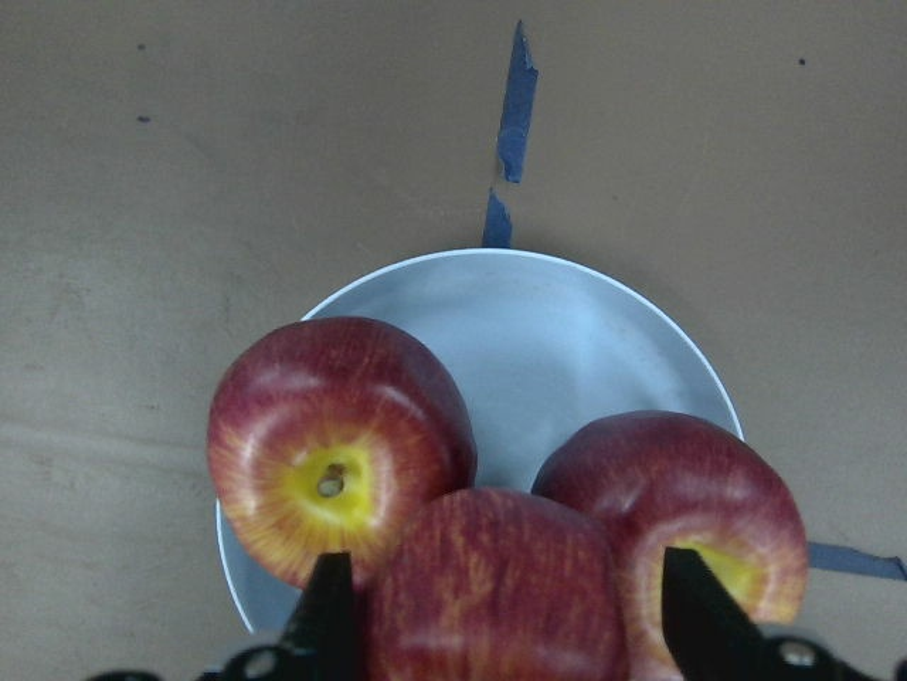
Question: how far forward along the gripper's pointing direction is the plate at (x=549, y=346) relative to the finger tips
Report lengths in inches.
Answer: 3.1 in

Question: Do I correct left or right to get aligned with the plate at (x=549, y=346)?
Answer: Right

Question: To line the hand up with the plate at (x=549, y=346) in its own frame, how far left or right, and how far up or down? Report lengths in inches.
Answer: 0.8 in right, 1.9 in up

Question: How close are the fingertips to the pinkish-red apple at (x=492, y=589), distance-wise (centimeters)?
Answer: 4.0 cm

